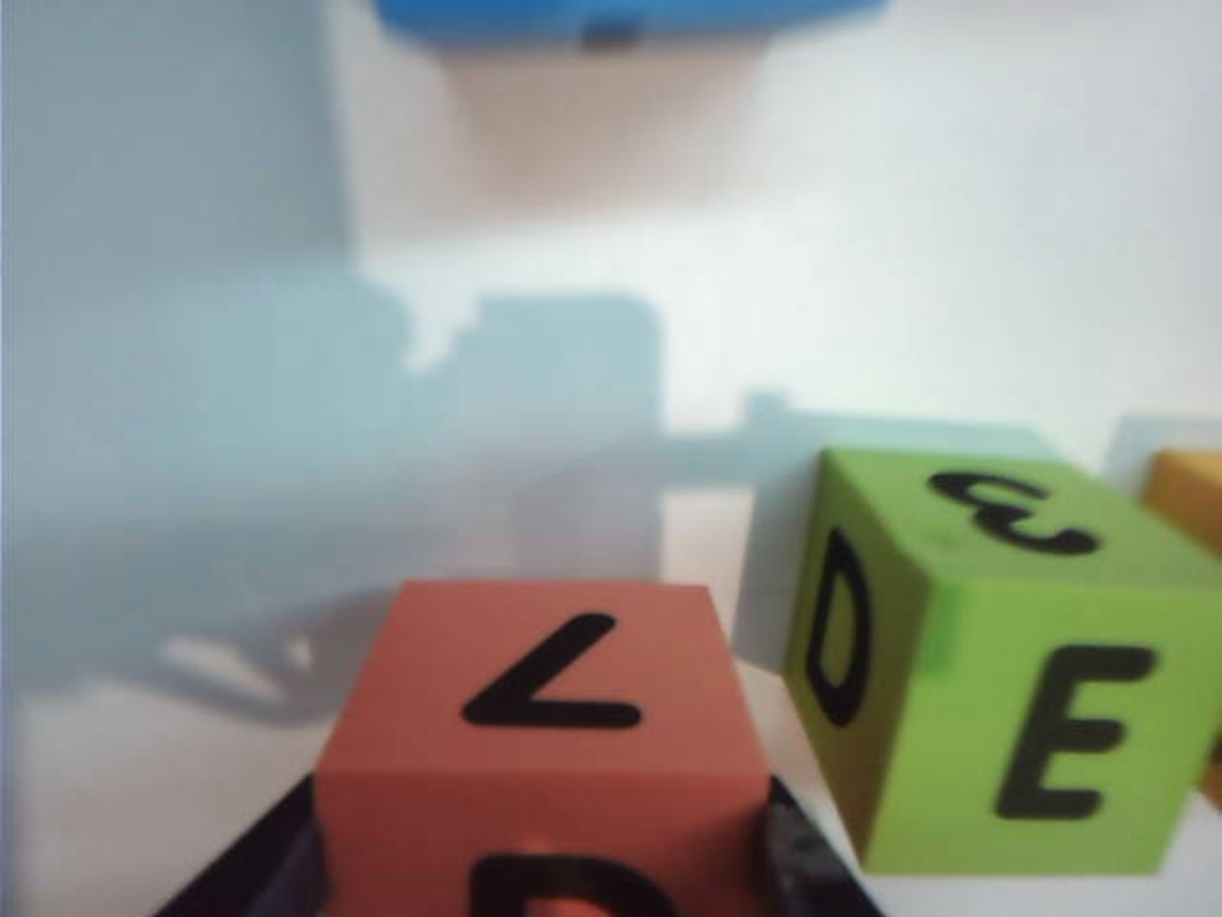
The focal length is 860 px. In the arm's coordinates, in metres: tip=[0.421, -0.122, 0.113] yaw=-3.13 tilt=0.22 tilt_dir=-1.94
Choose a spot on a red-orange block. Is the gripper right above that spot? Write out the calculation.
Red-orange block: at (545, 749)
Spot straight below the gripper: (542, 808)
Gap right in the picture ≈ 0.000 m
Gap up in the picture ≈ 0.008 m
Picture right, in the arm's axes = (cos(yaw), sin(yaw)) = (cos(-3.13), sin(-3.13)) = (-1.000, -0.012)
Picture up, in the arm's axes = (-sin(yaw), cos(yaw)) = (0.012, -1.000)
Move = gap right * picture right + gap up * picture up = 0.000 * (-1.000, -0.012) + 0.008 * (0.012, -1.000) = (0.000, -0.008) m
Goal = tip + move = (0.421, -0.122) + (0.000, -0.008) = (0.421, -0.130) m
Length of the move = sqrt(0.000^2 + (-0.008)^2) = 0.008 m
Lined up (within 0.02 m)? 0.008 < 0.02, so yes
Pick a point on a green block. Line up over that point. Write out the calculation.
Green block: at (1003, 663)
Spot straight below the gripper: (542, 808)
Gap right in the picture ≈ 0.063 m
Gap up in the picture ≈ 0.004 m
Picture right, in the arm's axes = (cos(yaw), sin(yaw)) = (cos(-3.13), sin(-3.13)) = (-1.000, -0.012)
Picture up, in the arm's axes = (-sin(yaw), cos(yaw)) = (0.012, -1.000)
Move = gap right * picture right + gap up * picture up = 0.063 * (-1.000, -0.012) + 0.004 * (0.012, -1.000) = (-0.063, -0.005) m
Goal = tip + move = (0.421, -0.122) + (-0.063, -0.005) = (0.358, -0.127) m
Length of the move = sqrt((-0.063)^2 + (-0.005)^2) = 0.063 m
Lined up to begin with (within 0.02 m)? 0.063 >= 0.02, so no
